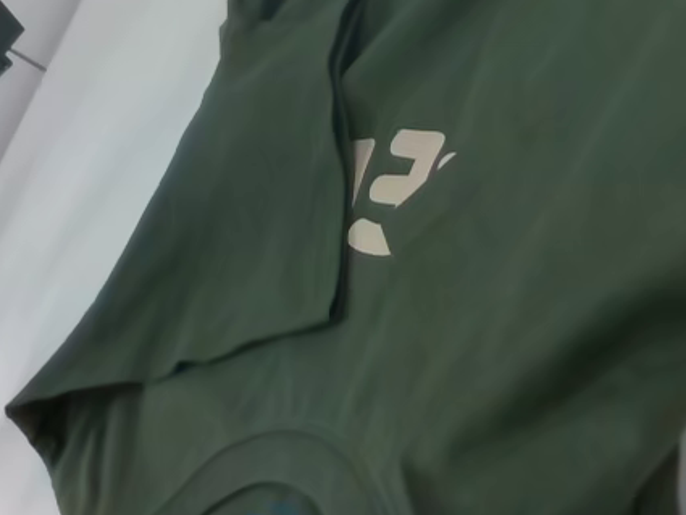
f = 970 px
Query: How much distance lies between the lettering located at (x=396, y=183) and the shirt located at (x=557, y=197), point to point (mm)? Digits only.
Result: 93
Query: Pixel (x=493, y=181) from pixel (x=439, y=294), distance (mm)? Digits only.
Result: 44
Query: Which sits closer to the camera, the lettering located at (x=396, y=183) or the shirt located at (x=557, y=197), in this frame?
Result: shirt
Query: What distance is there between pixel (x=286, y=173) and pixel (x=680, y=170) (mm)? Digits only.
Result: 209
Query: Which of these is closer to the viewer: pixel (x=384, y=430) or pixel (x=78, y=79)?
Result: pixel (x=384, y=430)
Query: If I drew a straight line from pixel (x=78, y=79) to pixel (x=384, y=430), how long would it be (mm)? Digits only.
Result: 571
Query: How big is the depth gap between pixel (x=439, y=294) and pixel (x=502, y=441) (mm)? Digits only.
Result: 58
